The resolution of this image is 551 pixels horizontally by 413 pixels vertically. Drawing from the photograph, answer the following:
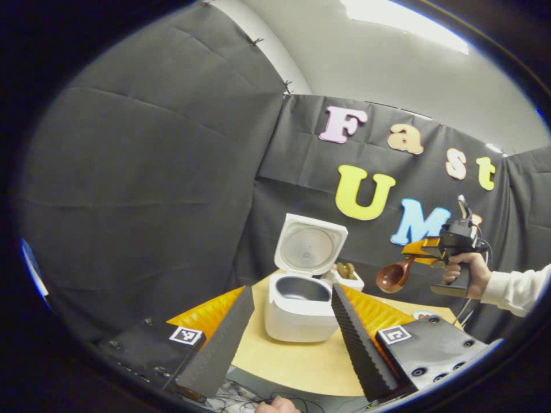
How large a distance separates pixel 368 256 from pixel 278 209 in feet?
2.199

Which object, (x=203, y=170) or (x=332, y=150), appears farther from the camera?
(x=332, y=150)

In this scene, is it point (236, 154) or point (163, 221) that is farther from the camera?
point (236, 154)

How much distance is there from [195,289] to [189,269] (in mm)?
184

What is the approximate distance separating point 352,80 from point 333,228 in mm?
2765

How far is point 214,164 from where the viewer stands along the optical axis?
3.013 ft

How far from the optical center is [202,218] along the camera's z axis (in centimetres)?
93.4

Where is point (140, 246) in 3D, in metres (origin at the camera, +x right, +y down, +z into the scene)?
(-0.601, 0.192, 0.626)

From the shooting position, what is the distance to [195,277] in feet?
3.086

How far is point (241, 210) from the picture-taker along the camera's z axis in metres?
1.195

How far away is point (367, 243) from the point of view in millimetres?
986

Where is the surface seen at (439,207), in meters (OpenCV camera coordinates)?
(1.011, 0.000, 0.793)

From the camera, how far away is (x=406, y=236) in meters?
0.890

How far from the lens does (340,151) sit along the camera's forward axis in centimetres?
107.7

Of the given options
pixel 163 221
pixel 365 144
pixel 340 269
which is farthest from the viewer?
pixel 365 144

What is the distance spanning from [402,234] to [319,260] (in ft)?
2.024

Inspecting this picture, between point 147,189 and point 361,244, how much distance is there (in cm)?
117.1

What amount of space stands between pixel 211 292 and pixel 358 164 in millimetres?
1350

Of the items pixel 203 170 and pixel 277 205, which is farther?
pixel 277 205

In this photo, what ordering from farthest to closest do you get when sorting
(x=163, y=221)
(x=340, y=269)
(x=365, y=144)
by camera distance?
(x=365, y=144)
(x=340, y=269)
(x=163, y=221)

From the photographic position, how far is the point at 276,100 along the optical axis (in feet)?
3.897

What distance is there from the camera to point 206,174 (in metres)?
0.893

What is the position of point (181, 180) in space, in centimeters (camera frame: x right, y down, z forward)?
(-44.3, -13.6, 77.3)
